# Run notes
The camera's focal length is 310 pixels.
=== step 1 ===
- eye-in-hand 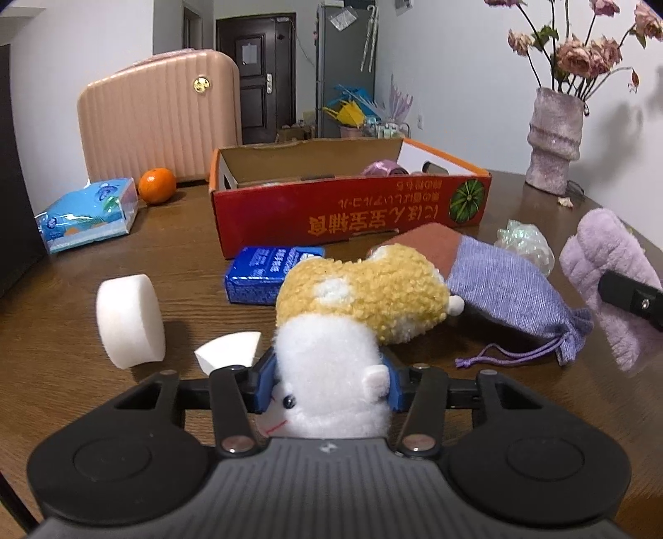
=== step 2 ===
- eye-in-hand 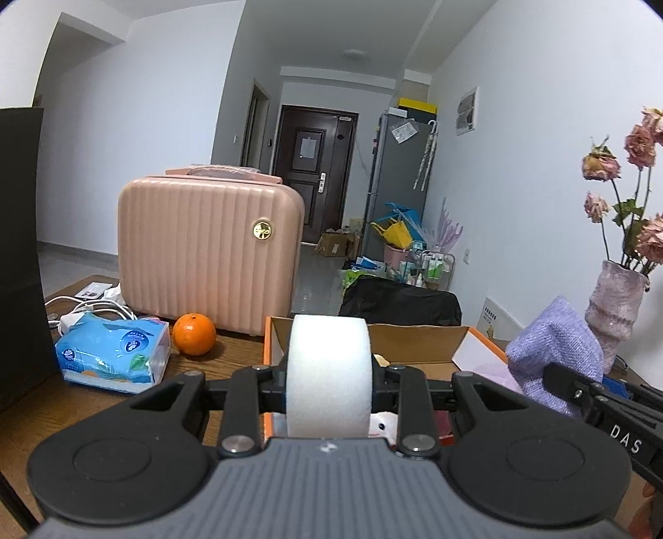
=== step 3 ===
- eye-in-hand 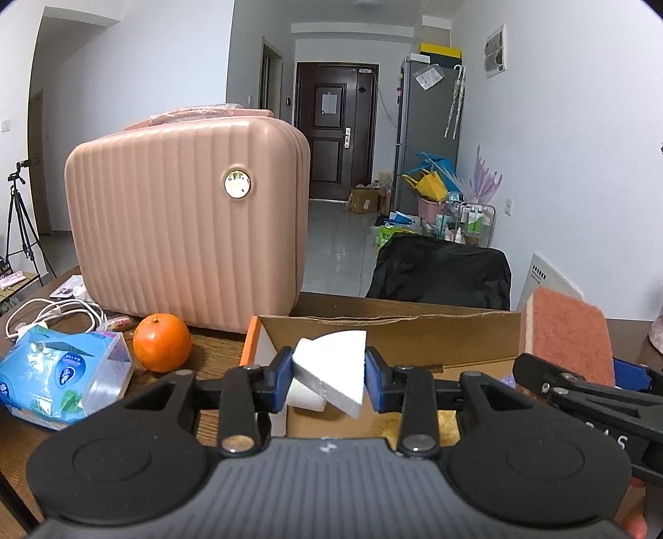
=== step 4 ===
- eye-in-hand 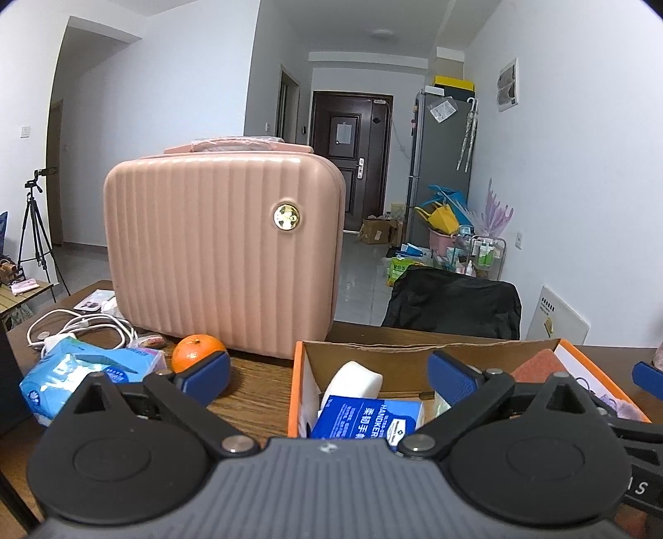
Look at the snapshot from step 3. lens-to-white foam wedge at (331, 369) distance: 136 mm
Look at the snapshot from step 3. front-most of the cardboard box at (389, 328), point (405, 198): The cardboard box at (389, 328)
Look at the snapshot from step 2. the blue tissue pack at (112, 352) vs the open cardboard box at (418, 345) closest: The blue tissue pack
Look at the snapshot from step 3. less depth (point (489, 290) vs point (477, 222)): Point (489, 290)
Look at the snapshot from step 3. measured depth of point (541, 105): 1067 mm
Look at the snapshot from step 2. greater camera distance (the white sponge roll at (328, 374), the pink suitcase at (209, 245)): The pink suitcase
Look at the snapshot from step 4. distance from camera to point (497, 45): 1663 mm
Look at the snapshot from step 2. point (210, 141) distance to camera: 2357 mm
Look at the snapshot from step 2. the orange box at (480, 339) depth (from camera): 442 mm
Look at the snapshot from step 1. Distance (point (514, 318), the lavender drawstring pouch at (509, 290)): 19 mm
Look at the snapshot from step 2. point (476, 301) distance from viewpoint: 1595 mm
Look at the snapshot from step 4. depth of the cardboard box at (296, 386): 222 mm
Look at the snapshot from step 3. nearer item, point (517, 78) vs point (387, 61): Point (517, 78)
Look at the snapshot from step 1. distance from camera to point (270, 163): 465 mm
